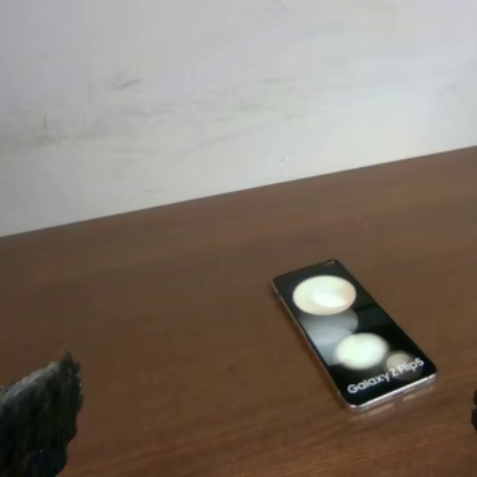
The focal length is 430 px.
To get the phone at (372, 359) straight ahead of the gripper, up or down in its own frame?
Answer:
down
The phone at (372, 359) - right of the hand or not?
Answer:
yes
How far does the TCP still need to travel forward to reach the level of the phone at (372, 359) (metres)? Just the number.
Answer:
0.175
